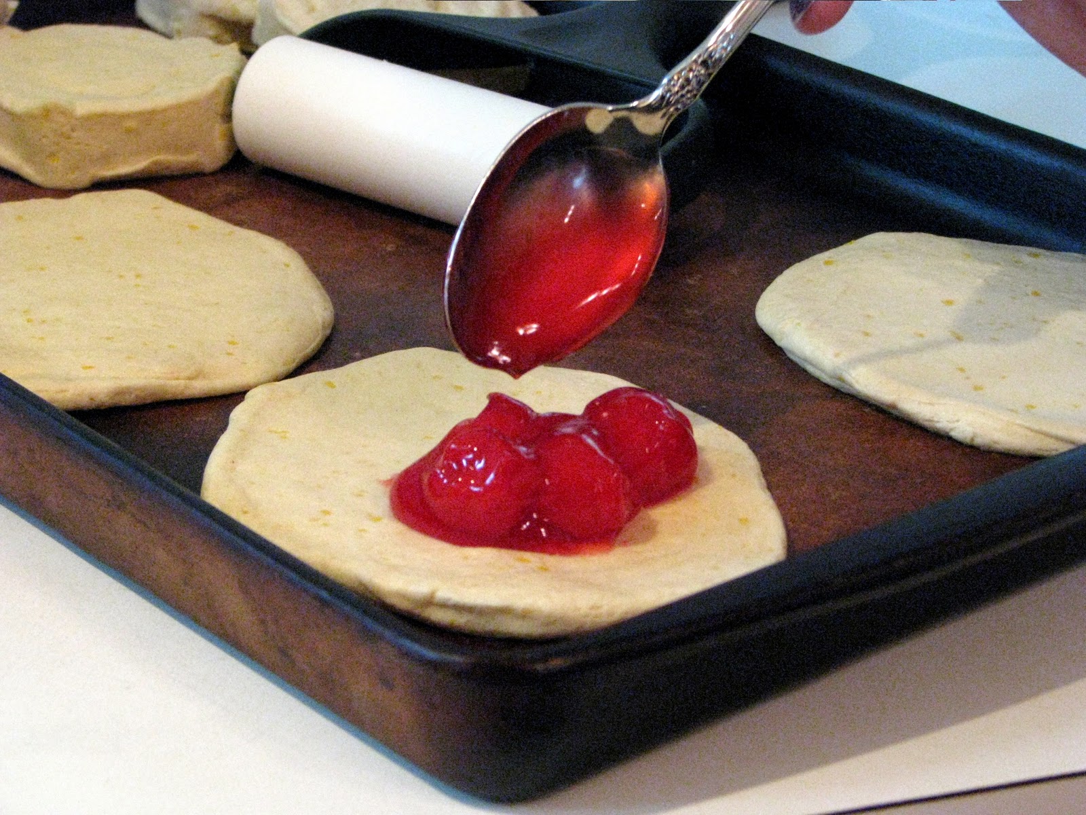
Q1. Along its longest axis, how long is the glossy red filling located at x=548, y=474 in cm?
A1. 5.2 cm

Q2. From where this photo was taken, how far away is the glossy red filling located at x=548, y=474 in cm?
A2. 31.3 cm

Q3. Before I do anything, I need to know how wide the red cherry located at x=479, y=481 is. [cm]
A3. 1.8 cm

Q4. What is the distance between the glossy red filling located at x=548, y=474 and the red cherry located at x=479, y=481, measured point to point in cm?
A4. 1.3 cm

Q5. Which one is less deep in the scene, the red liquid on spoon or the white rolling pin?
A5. the red liquid on spoon

